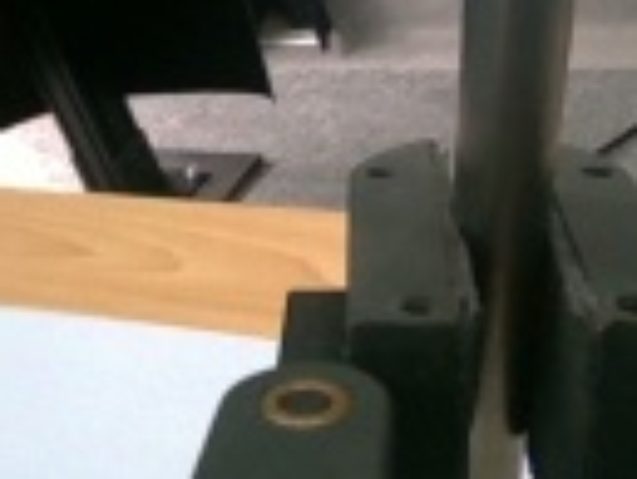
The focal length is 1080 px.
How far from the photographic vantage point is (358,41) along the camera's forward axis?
6.533 feet

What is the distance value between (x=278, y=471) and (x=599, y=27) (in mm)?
1770

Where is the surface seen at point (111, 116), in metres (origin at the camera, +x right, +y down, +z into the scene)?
(-0.308, -0.187, 1.628)

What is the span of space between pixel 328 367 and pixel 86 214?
1.419ft

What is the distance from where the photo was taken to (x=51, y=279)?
459 mm

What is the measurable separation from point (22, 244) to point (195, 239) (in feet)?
0.30

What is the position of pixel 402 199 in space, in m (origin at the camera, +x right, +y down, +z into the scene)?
(0.008, -0.004, 0.097)

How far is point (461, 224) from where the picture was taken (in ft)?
0.30

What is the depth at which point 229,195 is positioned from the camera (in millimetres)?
1679

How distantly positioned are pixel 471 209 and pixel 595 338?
18 mm

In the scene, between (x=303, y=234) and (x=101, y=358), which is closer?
(x=101, y=358)

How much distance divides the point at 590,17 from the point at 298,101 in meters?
0.52

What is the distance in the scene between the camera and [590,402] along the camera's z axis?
0.08 meters

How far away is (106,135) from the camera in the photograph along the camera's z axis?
5.350 feet

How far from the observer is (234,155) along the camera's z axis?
5.821ft

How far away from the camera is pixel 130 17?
1511 mm

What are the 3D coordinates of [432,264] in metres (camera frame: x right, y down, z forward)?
(0.009, 0.002, 0.086)

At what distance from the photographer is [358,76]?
188.1cm
